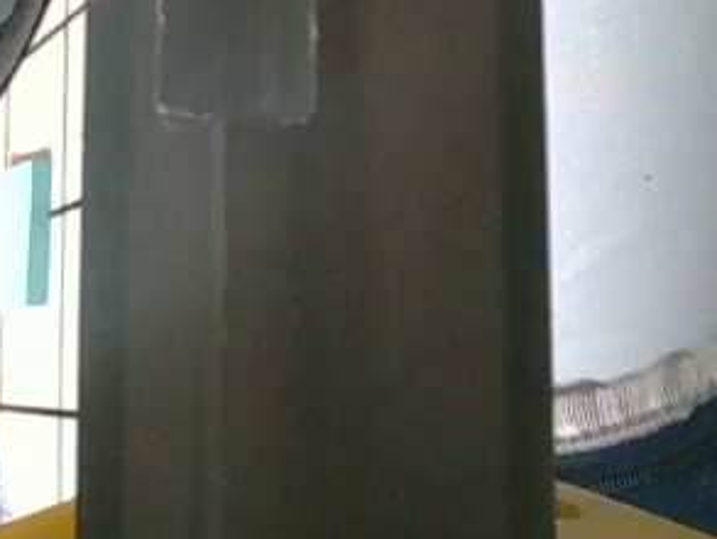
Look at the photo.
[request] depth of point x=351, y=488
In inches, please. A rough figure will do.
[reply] Approx. 2 in
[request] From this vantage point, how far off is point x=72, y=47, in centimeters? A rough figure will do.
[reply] Approx. 48 cm
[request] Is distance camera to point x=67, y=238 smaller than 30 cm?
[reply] Nope
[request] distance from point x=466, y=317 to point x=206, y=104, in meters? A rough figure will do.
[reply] Approx. 0.02 m
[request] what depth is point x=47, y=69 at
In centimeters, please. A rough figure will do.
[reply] Approx. 51 cm
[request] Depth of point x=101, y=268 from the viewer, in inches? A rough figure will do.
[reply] Approx. 2 in
